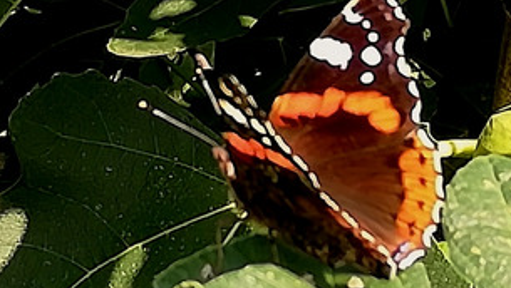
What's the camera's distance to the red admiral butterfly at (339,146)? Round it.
37 cm

